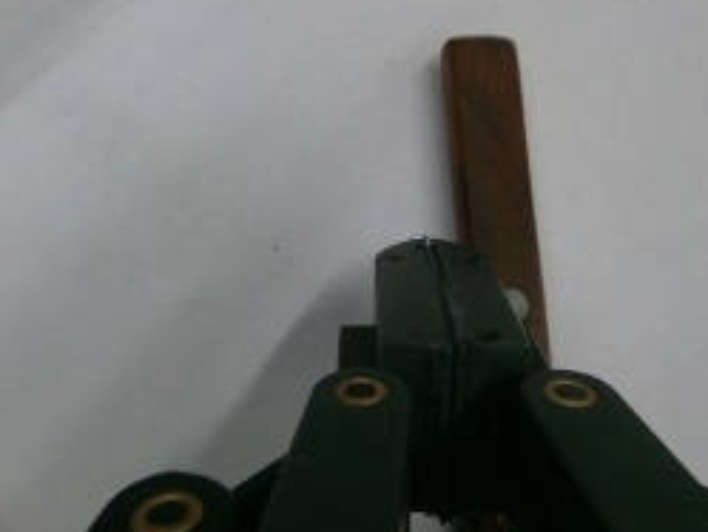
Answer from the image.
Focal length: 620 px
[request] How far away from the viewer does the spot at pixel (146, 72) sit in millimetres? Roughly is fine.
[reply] Maybe 133 mm.
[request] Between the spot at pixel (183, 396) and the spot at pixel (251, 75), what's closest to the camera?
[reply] That's the spot at pixel (183, 396).
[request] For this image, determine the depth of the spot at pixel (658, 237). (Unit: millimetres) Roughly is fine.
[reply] It's roughly 122 mm from the lens.
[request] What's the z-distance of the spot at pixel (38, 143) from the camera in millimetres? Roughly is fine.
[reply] Maybe 126 mm.
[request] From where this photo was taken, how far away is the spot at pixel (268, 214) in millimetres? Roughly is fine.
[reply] 121 mm or so.
